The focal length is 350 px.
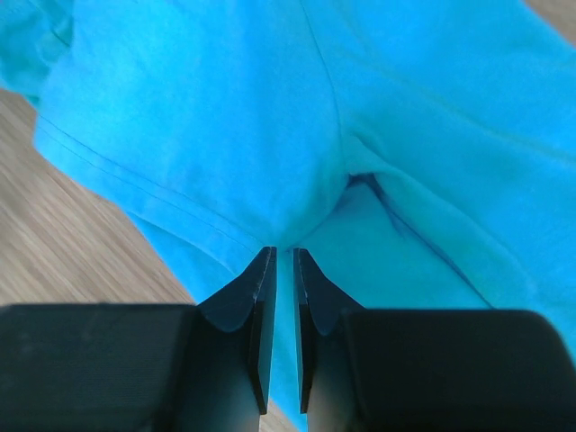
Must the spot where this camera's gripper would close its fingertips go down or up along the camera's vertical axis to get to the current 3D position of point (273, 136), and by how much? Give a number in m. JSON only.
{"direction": "up", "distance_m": 0.057}

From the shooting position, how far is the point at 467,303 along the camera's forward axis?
159mm

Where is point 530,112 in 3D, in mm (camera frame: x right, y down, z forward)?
(107, -45, 154)

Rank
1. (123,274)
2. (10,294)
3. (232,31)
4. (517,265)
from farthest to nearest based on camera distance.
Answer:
(10,294), (123,274), (232,31), (517,265)

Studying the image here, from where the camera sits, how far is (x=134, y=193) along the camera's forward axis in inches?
7.46

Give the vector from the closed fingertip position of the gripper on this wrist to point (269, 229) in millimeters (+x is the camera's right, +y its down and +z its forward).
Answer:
(-7, -11, 20)

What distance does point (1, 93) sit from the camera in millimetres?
230

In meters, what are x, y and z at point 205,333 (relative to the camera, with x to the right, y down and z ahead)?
(-0.010, 0.014, 0.042)

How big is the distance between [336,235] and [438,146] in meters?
0.063

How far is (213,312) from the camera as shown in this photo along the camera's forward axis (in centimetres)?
7.9

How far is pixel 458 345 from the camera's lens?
1.29 inches

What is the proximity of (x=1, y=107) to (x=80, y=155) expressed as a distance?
3.47 inches

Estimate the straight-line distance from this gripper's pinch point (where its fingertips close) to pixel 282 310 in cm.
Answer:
3.5

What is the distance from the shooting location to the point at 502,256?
0.504 feet

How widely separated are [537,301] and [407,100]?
10.6 cm

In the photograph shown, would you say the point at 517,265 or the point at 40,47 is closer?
the point at 517,265

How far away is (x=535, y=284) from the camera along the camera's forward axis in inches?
5.95

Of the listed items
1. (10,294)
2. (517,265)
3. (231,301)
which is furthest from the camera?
(10,294)

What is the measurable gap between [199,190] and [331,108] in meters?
0.078

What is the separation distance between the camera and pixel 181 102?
18.5 centimetres

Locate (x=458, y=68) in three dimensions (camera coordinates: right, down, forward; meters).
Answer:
(0.078, -0.068, 0.162)

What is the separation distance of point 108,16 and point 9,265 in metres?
0.168

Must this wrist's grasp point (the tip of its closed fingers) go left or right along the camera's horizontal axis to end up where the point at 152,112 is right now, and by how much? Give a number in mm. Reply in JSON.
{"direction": "left", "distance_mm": 71}

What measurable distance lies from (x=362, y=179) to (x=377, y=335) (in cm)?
14.3

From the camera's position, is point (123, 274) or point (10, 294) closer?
point (123, 274)

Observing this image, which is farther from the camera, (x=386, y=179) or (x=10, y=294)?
(x=10, y=294)

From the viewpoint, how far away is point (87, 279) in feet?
0.689
